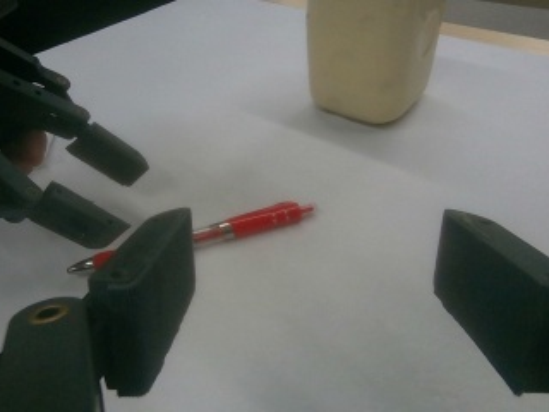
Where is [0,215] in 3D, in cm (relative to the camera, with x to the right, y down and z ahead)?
(-11.8, 0.4, 16.2)

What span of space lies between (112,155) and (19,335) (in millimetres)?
184

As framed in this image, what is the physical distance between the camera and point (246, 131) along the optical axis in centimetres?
31.3

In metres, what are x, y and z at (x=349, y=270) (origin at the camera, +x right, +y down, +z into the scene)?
(0.041, 0.036, 0.206)

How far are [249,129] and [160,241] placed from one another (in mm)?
244

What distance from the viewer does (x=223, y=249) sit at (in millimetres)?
224

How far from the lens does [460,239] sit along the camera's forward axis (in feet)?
0.29

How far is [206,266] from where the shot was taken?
0.22 meters

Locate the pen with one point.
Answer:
[253,222]

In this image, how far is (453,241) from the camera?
0.299 feet

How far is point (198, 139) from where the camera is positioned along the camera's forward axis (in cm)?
30.9

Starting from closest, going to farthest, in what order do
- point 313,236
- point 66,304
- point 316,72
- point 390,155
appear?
point 66,304 < point 313,236 < point 390,155 < point 316,72

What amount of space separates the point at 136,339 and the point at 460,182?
9.33 inches

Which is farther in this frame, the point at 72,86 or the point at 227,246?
the point at 72,86

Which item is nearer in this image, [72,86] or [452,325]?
[452,325]

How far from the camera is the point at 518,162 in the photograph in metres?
0.26

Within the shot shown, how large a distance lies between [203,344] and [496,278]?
0.14 meters

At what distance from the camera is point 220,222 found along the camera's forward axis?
22.7 centimetres
